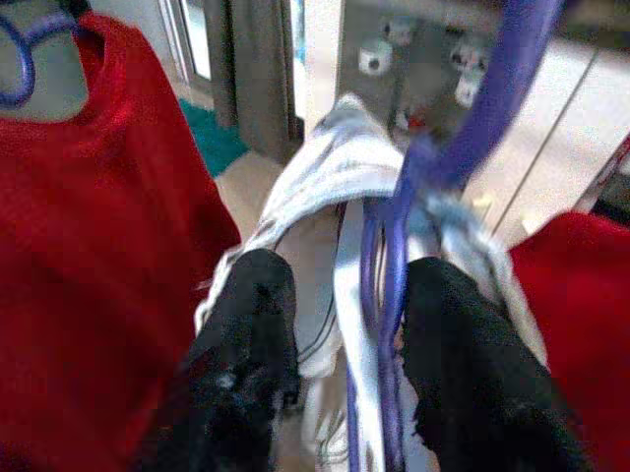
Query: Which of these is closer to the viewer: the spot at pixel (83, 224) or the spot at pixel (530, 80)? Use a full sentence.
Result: Of the two, the spot at pixel (83, 224) and the spot at pixel (530, 80), the one nearest the camera is the spot at pixel (530, 80).
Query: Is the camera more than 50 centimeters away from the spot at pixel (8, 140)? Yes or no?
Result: No.
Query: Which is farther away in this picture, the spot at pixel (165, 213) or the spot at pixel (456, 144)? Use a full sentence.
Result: Comparing how far the spot at pixel (165, 213) and the spot at pixel (456, 144) are from the camera, the farther is the spot at pixel (165, 213).
